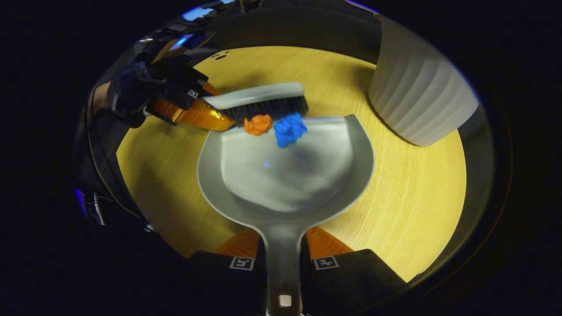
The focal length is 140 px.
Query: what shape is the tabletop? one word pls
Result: Round
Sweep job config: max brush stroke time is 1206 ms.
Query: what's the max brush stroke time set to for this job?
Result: The max brush stroke time is set to 1206 ms.
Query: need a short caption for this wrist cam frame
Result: Robot sweeping crumpled scraps into dustpan
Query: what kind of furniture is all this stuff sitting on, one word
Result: Table
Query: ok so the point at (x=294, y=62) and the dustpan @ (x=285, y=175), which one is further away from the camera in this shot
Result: The point at (x=294, y=62), it's more distant.
